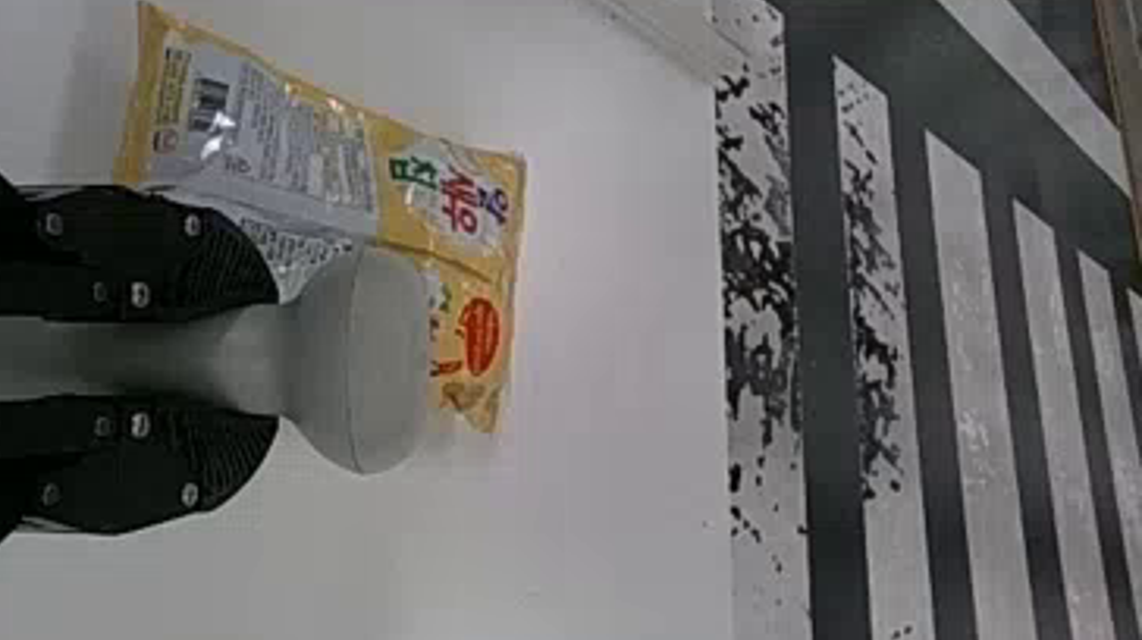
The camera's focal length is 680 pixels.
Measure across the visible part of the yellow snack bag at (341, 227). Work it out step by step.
Physical size ≈ 22.6 cm
Edges: (123, 137), (511, 298)
Size in pixels = sqrt((511 - 123)^2 + (298 - 137)^2) = 420 px
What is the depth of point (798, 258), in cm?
216.2
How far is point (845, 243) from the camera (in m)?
2.363
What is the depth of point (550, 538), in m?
0.473
